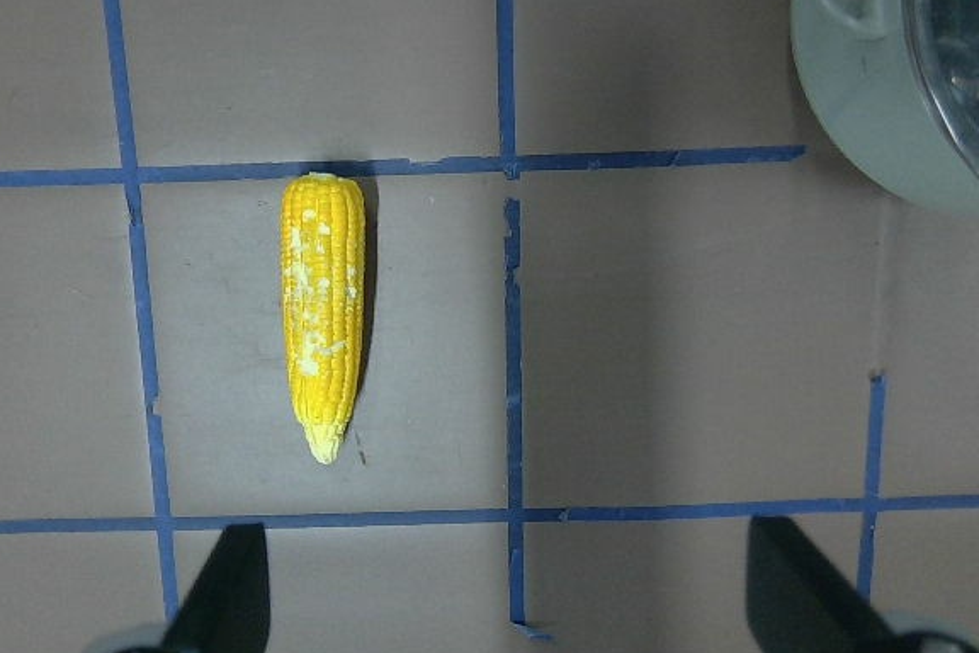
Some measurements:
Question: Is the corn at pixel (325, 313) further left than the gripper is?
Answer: yes

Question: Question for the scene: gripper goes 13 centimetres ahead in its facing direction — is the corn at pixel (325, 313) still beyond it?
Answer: yes

